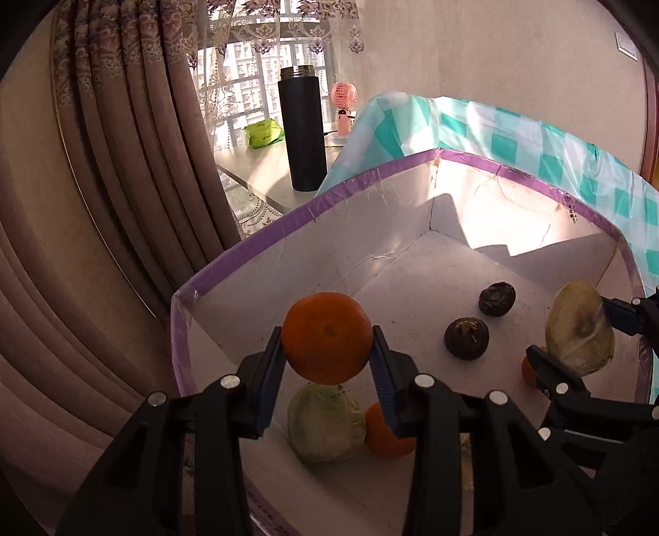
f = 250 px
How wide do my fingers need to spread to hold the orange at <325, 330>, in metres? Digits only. 0.038
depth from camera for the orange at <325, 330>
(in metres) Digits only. 0.098
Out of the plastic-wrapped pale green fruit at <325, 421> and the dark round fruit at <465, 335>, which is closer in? plastic-wrapped pale green fruit
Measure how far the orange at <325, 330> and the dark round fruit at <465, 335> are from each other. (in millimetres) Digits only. 148
